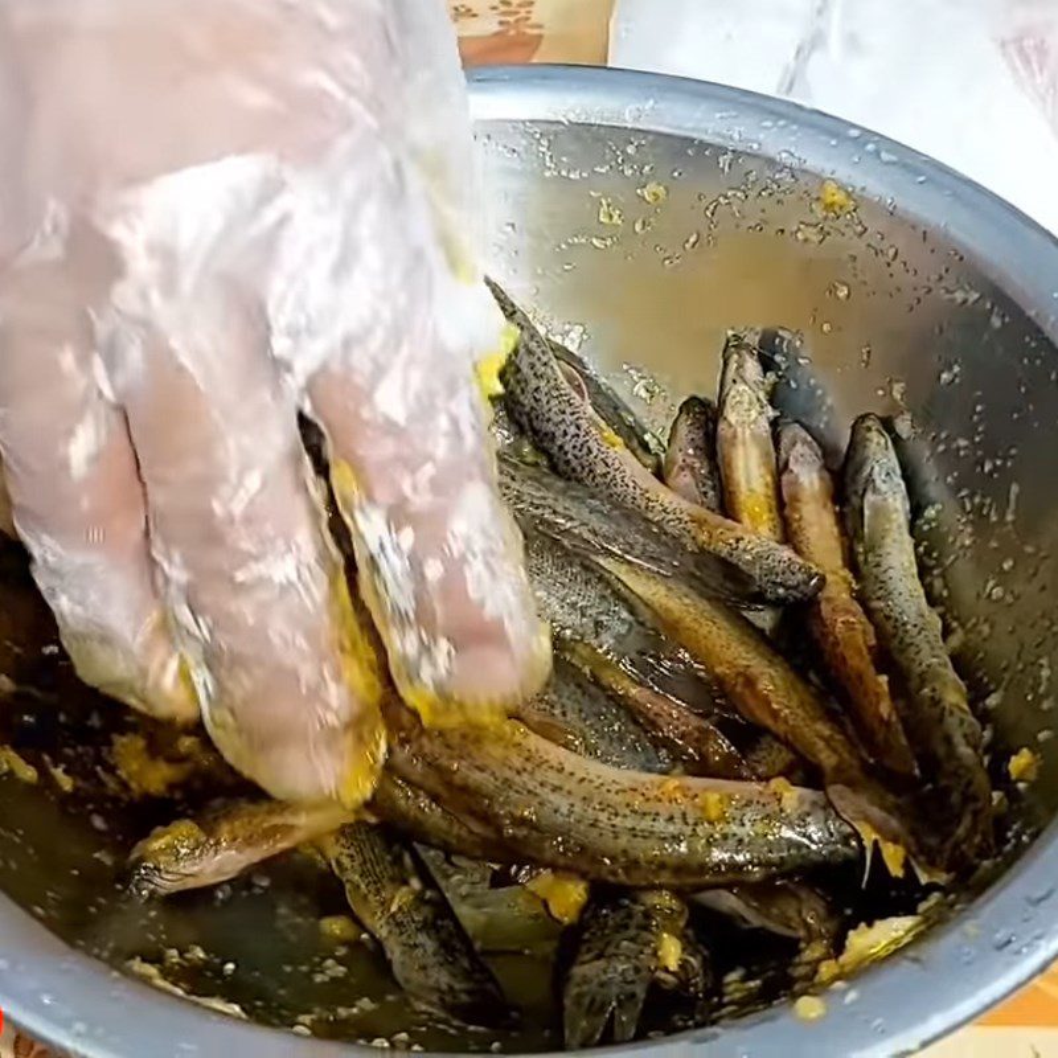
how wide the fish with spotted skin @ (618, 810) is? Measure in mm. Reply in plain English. The true width of the fish with spotted skin @ (618, 810) is 20 mm.
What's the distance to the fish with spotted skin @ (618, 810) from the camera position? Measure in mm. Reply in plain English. From where the picture was taken, the fish with spotted skin @ (618, 810) is about 410 mm away.
